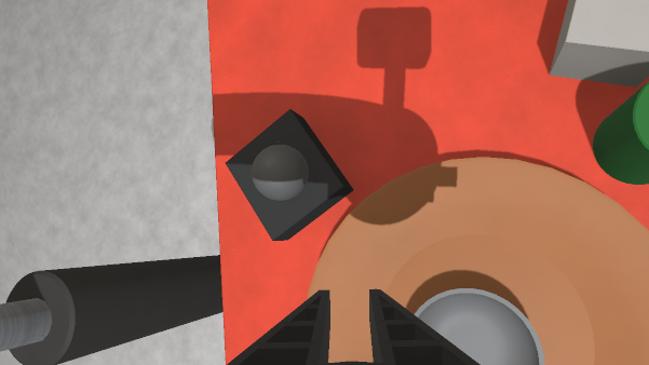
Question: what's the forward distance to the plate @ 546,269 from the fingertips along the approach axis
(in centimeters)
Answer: 12.2

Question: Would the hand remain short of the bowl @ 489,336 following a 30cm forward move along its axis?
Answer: no

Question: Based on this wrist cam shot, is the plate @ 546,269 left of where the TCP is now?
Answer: no

